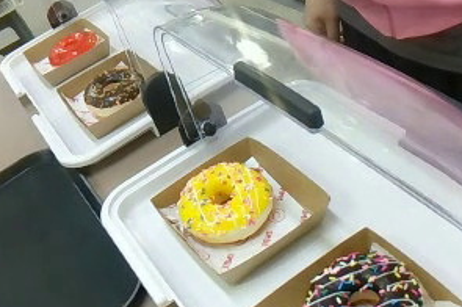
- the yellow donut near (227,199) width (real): 9.1 cm.
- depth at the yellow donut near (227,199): 57.3 cm.
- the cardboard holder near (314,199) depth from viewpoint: 53.6 cm.
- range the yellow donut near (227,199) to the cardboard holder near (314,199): 9.0 cm.
